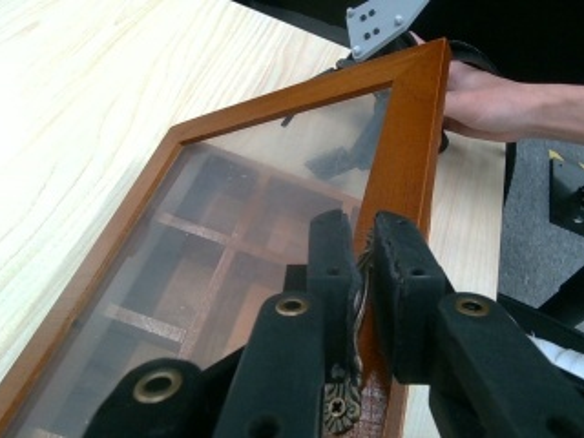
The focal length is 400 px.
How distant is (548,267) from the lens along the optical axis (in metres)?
1.30

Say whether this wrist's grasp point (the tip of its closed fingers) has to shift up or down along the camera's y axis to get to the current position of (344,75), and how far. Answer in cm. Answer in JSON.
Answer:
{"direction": "up", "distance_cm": 9.1}

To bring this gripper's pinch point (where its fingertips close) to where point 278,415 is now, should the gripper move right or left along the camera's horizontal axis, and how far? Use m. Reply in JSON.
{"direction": "left", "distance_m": 0.020}

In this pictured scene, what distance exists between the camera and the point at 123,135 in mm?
350

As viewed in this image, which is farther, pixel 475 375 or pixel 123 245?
pixel 123 245

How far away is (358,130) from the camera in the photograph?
0.667ft

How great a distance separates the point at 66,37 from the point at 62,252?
0.752 ft

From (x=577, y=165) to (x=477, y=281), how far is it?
5.311 ft

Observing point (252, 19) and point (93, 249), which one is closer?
point (93, 249)

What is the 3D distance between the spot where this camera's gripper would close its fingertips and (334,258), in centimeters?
2.9

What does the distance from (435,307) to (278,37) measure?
1.444ft

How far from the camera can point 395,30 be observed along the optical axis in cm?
27.2

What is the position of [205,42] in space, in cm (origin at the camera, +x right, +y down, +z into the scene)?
(-9.0, -18.6, 42.4)

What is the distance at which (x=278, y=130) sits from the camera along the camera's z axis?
24.6 centimetres

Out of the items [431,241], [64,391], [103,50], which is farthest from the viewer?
[103,50]

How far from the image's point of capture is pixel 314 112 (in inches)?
9.23

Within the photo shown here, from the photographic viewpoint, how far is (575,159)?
1.58 meters

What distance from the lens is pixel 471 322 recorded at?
66 mm

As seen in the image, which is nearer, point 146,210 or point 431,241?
point 146,210

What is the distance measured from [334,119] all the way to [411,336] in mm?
162

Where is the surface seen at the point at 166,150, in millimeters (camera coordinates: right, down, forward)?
(-93, -52, 306)

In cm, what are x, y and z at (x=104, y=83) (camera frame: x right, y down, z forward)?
(-17.0, -12.5, 37.5)

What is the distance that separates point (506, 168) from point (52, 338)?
450 mm

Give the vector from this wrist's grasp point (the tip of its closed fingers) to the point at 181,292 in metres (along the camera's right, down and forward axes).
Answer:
(-0.076, 0.032, 0.102)

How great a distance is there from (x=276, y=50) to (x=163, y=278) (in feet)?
1.01

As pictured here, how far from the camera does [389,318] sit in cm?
8.2

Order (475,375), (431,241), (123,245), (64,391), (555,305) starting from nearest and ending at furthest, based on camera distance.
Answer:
(475,375)
(64,391)
(123,245)
(431,241)
(555,305)
